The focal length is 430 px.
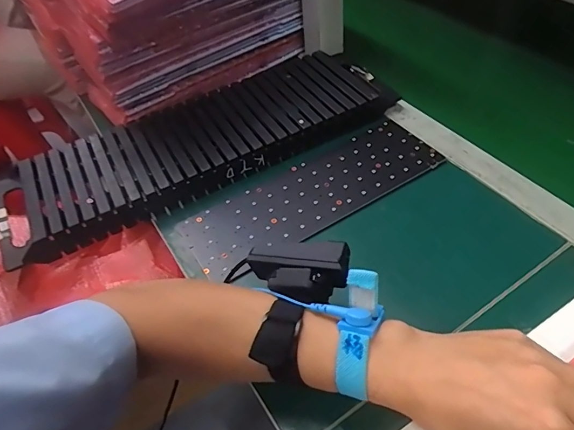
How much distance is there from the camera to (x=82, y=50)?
595 mm

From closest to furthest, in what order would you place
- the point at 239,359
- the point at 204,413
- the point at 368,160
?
the point at 239,359, the point at 368,160, the point at 204,413

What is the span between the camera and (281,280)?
0.972ft

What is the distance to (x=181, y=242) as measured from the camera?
432 mm

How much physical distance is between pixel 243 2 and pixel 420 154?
292mm

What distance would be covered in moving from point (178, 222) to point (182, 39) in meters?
0.242

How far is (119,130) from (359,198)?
29.2 centimetres

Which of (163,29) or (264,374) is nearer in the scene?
(264,374)

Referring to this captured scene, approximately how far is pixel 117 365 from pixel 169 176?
0.814ft

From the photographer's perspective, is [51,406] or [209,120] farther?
[209,120]

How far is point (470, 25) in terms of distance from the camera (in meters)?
0.746

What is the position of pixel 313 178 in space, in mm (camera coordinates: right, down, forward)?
(29, -40, 471)

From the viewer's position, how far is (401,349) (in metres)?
0.268

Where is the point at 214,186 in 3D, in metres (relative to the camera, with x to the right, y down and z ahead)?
(-0.079, -0.031, 0.476)

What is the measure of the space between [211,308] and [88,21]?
0.361 meters

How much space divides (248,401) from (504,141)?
828mm

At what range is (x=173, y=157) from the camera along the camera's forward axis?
1.564 feet

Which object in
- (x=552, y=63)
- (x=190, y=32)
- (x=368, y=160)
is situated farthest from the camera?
(x=552, y=63)

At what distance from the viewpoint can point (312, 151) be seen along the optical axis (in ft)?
1.651

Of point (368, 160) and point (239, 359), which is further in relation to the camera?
point (368, 160)

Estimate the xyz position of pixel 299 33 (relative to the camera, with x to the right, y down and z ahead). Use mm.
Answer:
(19, -264, 629)

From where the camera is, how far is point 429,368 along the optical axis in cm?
25.5

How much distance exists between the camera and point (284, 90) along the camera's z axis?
565mm
